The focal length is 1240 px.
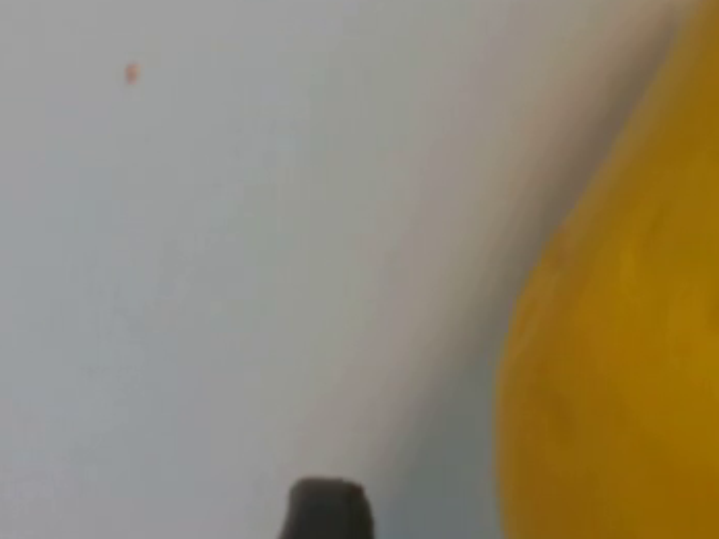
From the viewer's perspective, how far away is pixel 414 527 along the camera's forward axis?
0.689 ft

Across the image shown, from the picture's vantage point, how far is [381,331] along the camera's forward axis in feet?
0.701

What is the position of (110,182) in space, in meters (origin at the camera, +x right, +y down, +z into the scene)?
(-0.046, -0.016, 0.228)

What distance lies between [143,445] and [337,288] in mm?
46

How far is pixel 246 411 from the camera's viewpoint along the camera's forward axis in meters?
0.219

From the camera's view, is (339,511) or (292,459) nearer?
(339,511)

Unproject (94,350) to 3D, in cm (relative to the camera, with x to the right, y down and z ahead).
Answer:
(-4.9, 1.5, 22.7)

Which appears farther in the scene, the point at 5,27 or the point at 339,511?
the point at 5,27

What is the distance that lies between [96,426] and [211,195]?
4.8cm

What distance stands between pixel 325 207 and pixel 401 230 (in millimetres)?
14

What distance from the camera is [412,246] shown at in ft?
0.698

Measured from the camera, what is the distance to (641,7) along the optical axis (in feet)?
0.673

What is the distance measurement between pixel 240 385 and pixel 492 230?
5.2cm

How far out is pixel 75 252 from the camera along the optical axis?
0.229 metres

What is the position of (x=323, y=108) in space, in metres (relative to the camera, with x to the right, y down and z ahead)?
(-0.006, -0.028, 0.217)

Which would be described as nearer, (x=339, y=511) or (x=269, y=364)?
(x=339, y=511)

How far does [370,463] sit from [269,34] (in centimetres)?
7.7

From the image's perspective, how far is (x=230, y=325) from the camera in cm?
22.0

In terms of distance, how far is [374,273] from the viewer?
0.214 metres

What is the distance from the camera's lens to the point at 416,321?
21.2 centimetres
